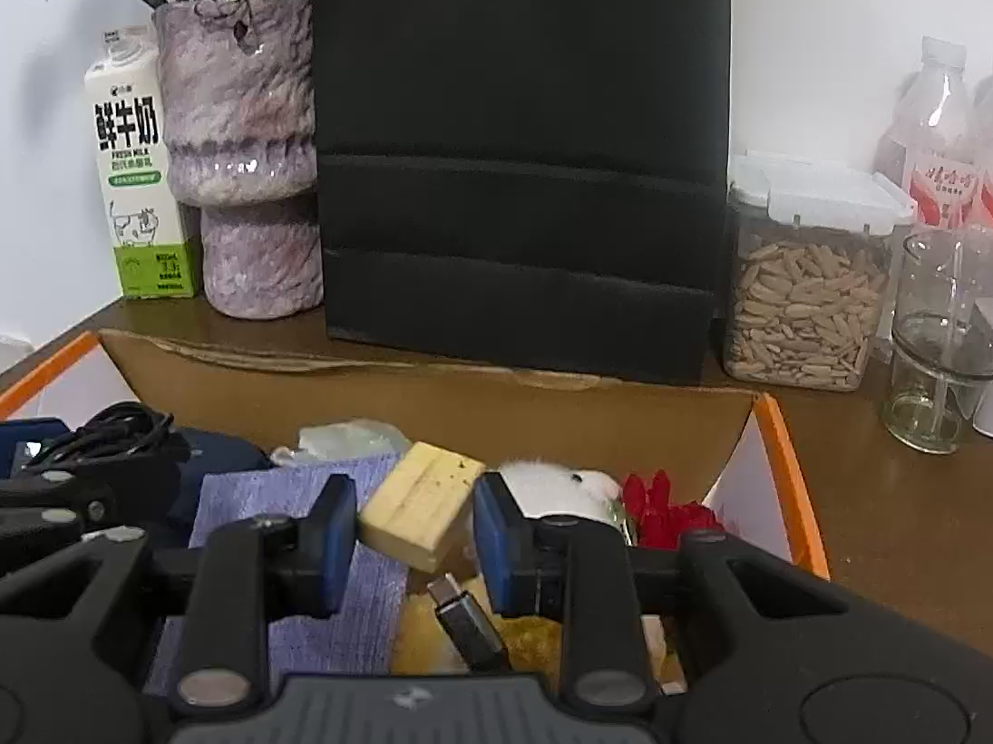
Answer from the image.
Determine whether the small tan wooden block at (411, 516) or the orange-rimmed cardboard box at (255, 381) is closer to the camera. the small tan wooden block
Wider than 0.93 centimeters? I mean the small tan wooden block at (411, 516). yes
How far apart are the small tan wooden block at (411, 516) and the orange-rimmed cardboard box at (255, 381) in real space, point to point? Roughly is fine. 19 centimeters
